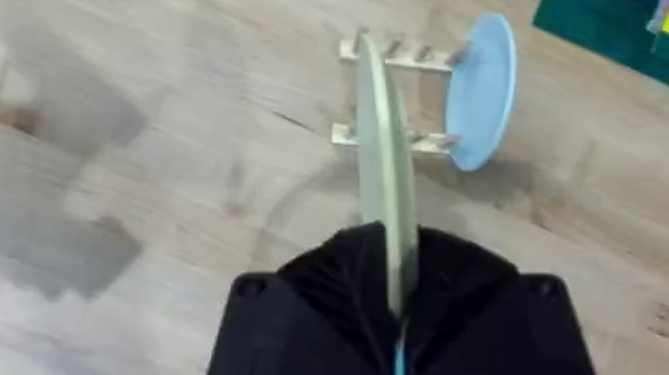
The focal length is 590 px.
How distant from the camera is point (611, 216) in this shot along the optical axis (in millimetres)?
489

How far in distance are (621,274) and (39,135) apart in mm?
486

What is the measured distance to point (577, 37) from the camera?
48.8cm

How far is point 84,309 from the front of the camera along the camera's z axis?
473 millimetres

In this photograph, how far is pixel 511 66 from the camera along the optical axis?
1.220 ft

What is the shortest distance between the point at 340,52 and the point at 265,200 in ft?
0.439

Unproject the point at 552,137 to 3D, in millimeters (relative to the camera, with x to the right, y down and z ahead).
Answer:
(186, -43, 488)

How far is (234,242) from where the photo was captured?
478 mm

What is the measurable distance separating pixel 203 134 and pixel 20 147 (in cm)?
13.6

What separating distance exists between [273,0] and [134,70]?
121 millimetres

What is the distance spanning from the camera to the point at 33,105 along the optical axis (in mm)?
476

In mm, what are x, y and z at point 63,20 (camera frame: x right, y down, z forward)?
(-207, -129, 478)

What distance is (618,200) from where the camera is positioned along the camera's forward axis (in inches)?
19.27

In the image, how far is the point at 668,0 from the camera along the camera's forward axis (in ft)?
1.393

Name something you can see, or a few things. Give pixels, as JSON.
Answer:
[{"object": "cream-yellow plate", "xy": [382, 156]}, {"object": "dish rack", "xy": [421, 137]}]
